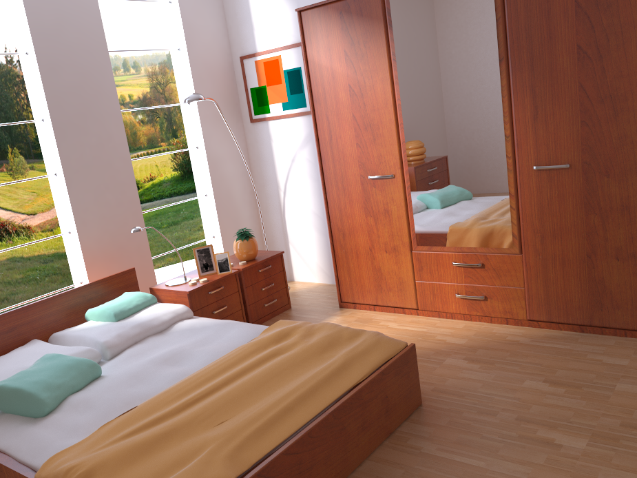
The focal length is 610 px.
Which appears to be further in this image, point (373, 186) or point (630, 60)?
point (373, 186)

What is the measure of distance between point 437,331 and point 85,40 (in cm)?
284

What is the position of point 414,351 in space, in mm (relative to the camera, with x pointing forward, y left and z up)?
(2724, -429, -502)

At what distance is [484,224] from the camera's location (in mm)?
3469

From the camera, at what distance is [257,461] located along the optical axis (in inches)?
78.5

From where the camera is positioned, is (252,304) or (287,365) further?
(252,304)

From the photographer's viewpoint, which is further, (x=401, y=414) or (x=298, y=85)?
(x=298, y=85)

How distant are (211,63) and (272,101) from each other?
0.55 m

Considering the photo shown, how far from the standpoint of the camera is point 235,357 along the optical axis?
2.73 m

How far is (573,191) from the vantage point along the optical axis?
124 inches

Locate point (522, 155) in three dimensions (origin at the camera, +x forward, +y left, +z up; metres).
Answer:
(3.25, -1.07, 0.44)

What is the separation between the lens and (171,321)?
11.1 ft

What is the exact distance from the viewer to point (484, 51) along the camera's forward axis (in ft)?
10.6

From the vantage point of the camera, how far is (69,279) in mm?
5895

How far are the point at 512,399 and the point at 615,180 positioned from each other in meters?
1.20

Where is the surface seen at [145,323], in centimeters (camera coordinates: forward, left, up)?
(329, 94, -46)

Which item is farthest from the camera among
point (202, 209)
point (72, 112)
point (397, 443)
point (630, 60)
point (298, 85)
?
point (202, 209)

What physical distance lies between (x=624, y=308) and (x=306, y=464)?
195 centimetres

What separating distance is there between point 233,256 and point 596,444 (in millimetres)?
2733

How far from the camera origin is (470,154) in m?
3.42

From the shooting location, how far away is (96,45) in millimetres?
3909

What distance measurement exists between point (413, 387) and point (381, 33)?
203 cm

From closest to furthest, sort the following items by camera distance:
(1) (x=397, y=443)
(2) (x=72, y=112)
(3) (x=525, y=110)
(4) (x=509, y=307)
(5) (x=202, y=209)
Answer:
1. (1) (x=397, y=443)
2. (3) (x=525, y=110)
3. (4) (x=509, y=307)
4. (2) (x=72, y=112)
5. (5) (x=202, y=209)
